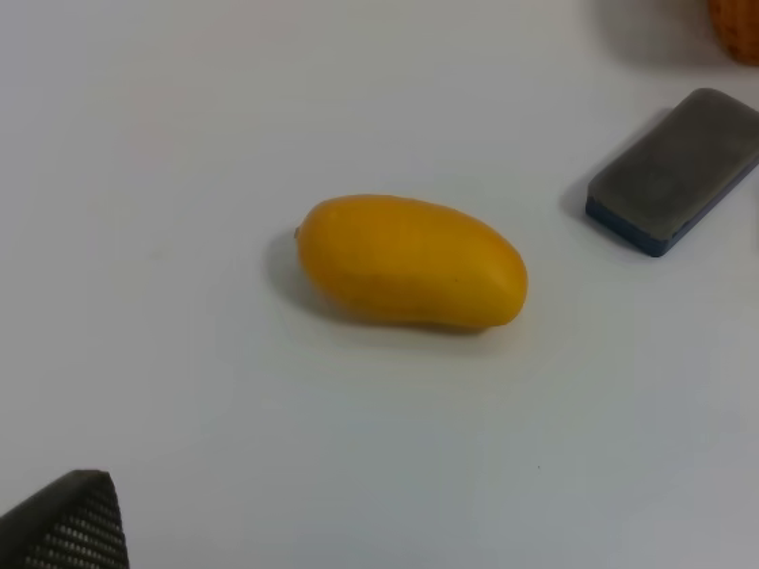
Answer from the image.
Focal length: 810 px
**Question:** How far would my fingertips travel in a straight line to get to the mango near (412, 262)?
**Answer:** around 0.221 m

